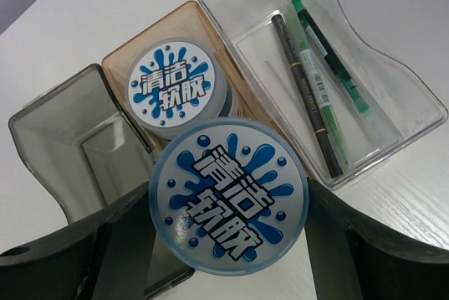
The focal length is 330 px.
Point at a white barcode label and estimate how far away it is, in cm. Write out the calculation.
Location: (306, 57)
Endpoints: (304, 50), (325, 105)
Apparent span = sqrt((325 - 304)^2 + (105 - 50)^2) = 59 px
Real span: about 4.6 cm
Depth = focal length * real span / apparent span = 330 * 4.6 / 59 = 25.7 cm
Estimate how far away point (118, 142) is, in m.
0.282
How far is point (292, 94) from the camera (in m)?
0.262
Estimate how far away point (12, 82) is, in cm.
32.8
